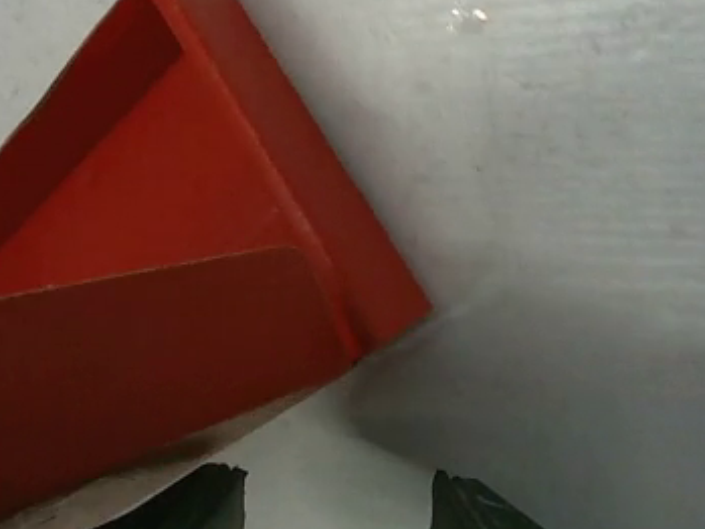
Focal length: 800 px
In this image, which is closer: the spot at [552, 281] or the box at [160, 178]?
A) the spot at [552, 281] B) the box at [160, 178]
A
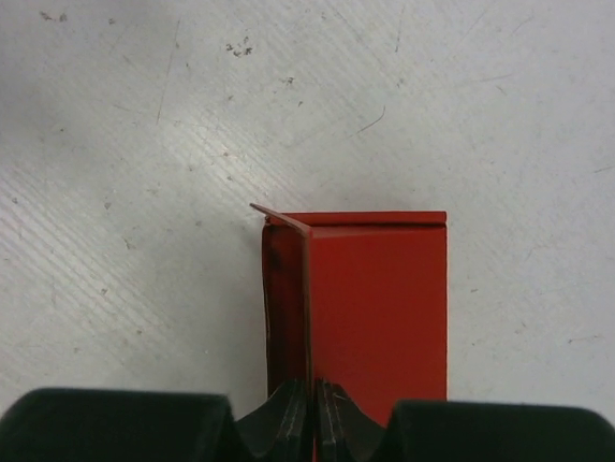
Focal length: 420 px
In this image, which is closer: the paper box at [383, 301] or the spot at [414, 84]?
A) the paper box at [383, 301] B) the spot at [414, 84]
A
